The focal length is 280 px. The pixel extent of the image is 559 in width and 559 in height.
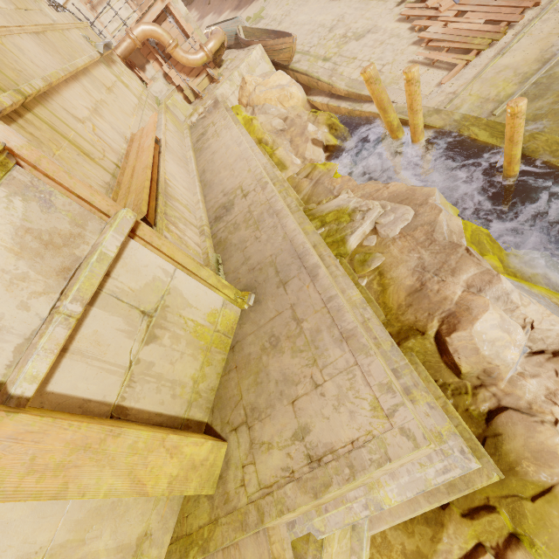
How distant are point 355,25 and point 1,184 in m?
14.2

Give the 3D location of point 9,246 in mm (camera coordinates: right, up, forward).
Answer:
(-2082, 252, 2152)

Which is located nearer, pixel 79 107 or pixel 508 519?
pixel 508 519

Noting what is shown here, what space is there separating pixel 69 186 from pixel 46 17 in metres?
8.41

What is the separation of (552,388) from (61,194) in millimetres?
5367

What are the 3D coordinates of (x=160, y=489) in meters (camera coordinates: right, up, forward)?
(-1.05, -1.86, 2.47)

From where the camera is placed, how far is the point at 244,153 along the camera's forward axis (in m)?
6.95

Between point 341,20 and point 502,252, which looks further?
point 341,20

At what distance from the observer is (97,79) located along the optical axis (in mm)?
7035

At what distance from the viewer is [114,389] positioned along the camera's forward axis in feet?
8.70

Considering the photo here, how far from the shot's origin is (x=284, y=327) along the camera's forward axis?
350cm

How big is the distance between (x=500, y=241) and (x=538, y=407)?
4389 millimetres

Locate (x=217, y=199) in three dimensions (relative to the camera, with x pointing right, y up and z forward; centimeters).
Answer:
(-143, 185, 648)

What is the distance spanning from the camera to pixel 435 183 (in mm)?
7852

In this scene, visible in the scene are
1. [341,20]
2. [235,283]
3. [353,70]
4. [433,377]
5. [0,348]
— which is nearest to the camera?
[0,348]

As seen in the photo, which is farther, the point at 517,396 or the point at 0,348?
the point at 517,396

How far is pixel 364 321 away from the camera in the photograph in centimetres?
338

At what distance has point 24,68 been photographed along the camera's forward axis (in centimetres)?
447

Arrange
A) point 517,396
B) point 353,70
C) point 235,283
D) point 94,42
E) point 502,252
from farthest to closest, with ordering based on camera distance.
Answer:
point 353,70 > point 94,42 > point 502,252 > point 235,283 > point 517,396

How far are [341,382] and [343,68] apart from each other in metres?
12.2

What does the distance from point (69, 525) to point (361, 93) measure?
12.1 meters

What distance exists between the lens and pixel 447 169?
7.85 metres

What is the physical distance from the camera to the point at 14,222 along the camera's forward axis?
2.19 m
